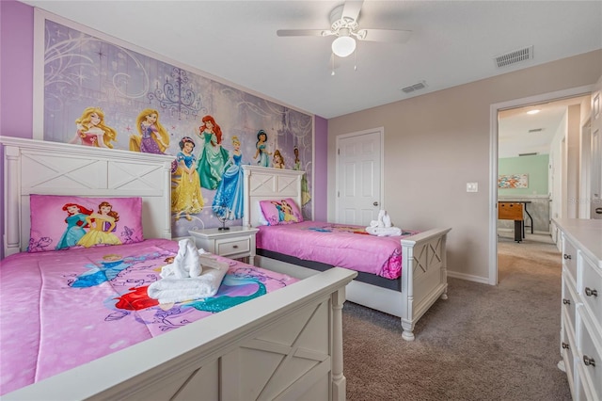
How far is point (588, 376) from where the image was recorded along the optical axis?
3.28 feet

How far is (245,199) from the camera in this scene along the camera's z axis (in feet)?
11.0

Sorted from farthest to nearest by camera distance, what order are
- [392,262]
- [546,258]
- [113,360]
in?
1. [546,258]
2. [392,262]
3. [113,360]

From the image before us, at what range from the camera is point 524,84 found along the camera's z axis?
291 cm

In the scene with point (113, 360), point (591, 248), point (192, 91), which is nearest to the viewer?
point (113, 360)

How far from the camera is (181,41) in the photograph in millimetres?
2443

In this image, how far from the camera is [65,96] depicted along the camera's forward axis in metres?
2.12

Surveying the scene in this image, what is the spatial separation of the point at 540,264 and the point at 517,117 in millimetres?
2601

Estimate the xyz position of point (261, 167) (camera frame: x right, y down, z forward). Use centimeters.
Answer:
(-55, -47, 357)

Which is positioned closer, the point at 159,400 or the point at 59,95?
the point at 159,400

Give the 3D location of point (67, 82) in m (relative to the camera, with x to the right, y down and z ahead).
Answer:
(-1.95, -0.99, 2.12)

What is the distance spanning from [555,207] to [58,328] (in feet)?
25.4

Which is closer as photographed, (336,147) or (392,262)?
(392,262)

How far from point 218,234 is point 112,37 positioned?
6.80 feet

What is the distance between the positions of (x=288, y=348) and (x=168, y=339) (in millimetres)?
449

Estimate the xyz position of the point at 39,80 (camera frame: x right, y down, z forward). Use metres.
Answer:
(-2.05, -0.94, 2.00)

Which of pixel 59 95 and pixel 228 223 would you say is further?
pixel 228 223

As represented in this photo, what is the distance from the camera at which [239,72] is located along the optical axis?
9.85 ft

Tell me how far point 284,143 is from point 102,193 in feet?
8.07

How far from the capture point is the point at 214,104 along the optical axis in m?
3.11

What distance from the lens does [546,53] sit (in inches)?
102

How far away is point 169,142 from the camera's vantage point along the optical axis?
2.72 meters

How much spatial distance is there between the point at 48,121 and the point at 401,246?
3.00 meters
